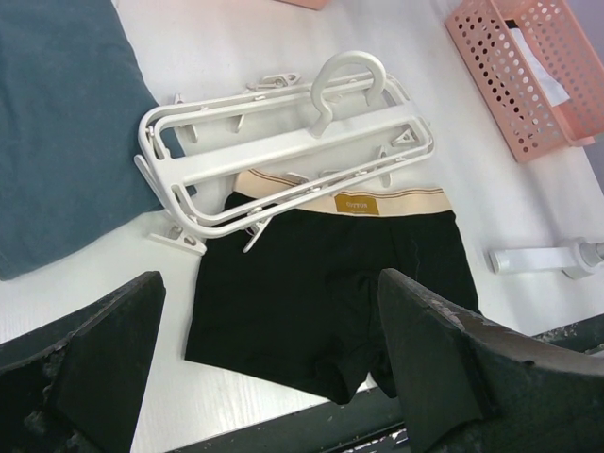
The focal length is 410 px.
Q: Of the surface at (473, 24) and the surface at (46, 192), which is a longer way from the camera?
A: the surface at (473, 24)
Q: From this vantage point, how far off is the surface at (351, 348)?
A: ~41.1 centimeters
Q: Estimate how far the surface at (46, 192) lies from the surface at (167, 122) in the physical scene.
A: ~12.0 centimeters
